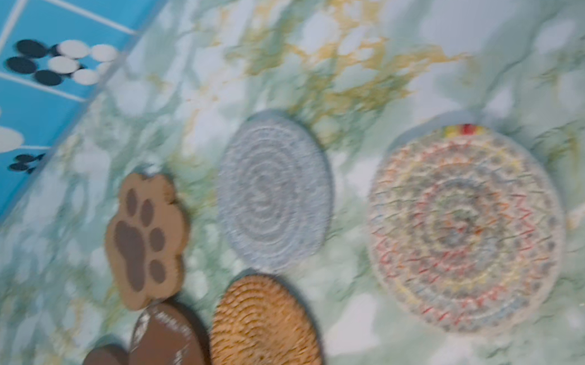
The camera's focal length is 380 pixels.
> What's the camera depth reading for the point at [252, 135]? Round it.
29 cm.
> I want to know how far the pale speckled woven round coaster at pixel [464, 229] is from the camera. Round it.
18 cm.
> Okay, how far behind the point at [341, 239] does the point at [200, 321] sit? Round it.
9 cm.
